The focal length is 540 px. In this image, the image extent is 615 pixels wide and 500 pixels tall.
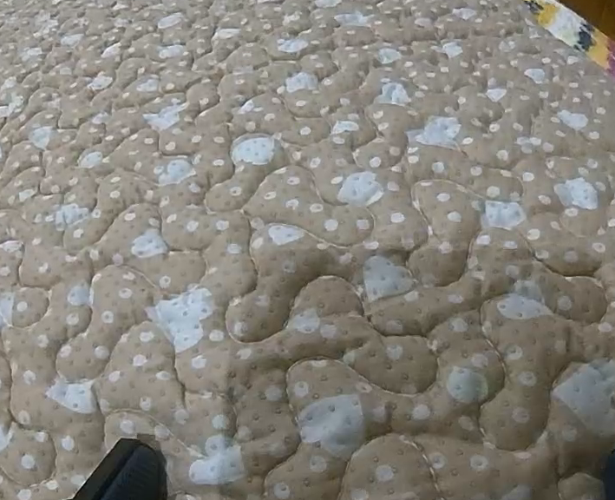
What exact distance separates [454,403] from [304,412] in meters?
0.031

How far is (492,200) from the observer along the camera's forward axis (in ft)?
0.463

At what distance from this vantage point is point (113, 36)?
0.254 meters

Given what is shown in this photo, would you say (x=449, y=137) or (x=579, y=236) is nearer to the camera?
(x=579, y=236)

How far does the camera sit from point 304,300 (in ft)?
0.410

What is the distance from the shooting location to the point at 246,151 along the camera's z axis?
168mm

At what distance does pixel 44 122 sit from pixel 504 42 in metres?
0.200

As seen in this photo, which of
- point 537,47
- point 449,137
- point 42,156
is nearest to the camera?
point 449,137

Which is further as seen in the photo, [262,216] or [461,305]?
[262,216]

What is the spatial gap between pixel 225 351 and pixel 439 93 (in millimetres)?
120

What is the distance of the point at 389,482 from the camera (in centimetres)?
9.4

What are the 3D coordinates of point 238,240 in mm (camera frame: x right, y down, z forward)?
(-18, -3, 142)

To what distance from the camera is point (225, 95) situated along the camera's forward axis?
19.6 cm

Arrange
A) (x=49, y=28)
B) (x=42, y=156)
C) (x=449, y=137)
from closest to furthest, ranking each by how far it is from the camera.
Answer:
(x=449, y=137) → (x=42, y=156) → (x=49, y=28)

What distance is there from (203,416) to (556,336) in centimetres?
7.9

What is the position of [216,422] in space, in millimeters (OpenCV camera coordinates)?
(-20, 35, 107)

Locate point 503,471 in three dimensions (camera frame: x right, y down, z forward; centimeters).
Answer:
(3.7, 4.3, 9.1)

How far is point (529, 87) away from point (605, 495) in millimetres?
148

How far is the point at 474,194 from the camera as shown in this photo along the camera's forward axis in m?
0.144

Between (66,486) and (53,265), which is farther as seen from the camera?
(53,265)

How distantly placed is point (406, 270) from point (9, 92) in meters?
0.224

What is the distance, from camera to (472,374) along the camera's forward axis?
0.346ft

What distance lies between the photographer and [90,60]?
0.239 metres
